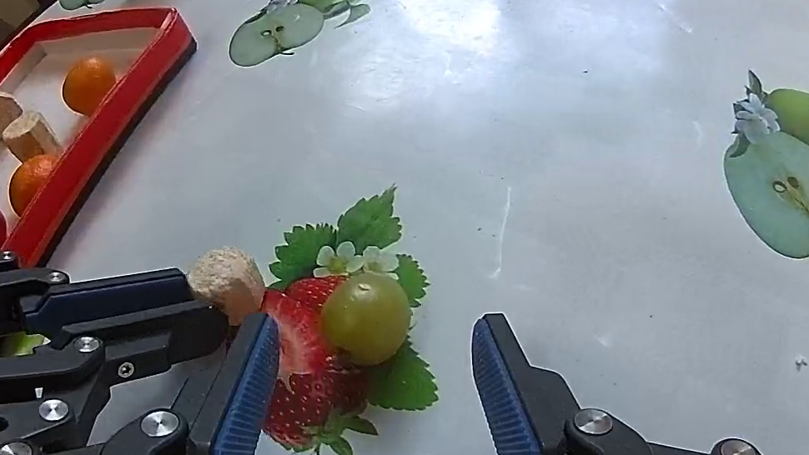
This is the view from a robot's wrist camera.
Query: If someone denied that the orange @ x=88, y=79 is nearer the camera than the round green fruit @ x=366, y=317, would they be right or wrong?
Result: right
Query: If the round green fruit @ x=366, y=317 were perfectly sharp in this shot, would any blur on the orange @ x=88, y=79 come from it being behind the focus or in front of the focus?
Result: behind the focus
Query: If the orange @ x=88, y=79 were shoved straight away from the round green fruit @ x=366, y=317, which way would it slide in the camera's view, left or right?
Result: left
Query: The orange @ x=88, y=79 lands on which side, left or right, if the image is flipped side-to-side?
Result: right
Query: After mirroring the image top-to-bottom, is the red-rimmed white tray @ x=139, y=31 on the left or right side?
Result: left
